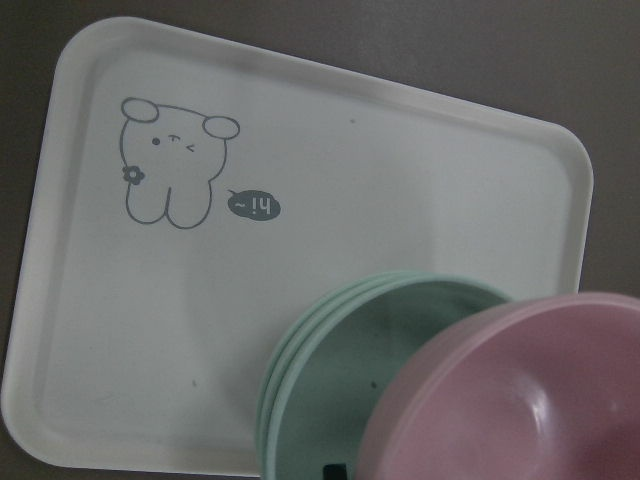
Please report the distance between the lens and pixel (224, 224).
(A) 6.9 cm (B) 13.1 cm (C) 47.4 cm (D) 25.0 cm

D

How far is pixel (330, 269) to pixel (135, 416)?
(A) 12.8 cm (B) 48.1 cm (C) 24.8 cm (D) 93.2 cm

A

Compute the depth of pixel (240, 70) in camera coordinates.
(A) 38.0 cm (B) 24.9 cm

B

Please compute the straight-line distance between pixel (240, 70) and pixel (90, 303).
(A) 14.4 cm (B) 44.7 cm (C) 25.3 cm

A

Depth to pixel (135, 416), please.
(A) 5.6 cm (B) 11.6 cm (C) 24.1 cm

C

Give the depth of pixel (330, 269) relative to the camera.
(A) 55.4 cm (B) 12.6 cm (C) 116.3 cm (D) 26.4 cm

D

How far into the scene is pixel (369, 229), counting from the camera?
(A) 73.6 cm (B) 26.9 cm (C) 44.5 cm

B

